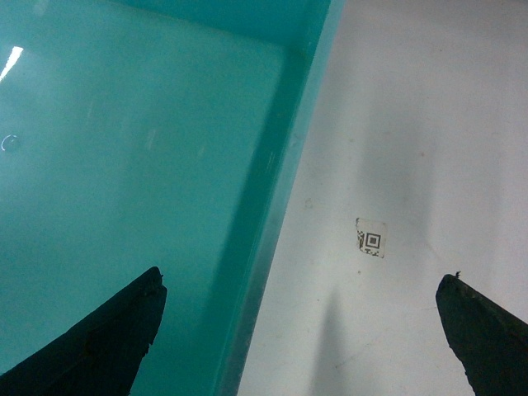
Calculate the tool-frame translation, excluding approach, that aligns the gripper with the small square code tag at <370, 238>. 1.8 inches right, then 1.4 inches down
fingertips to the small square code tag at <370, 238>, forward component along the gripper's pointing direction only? 2.8 inches
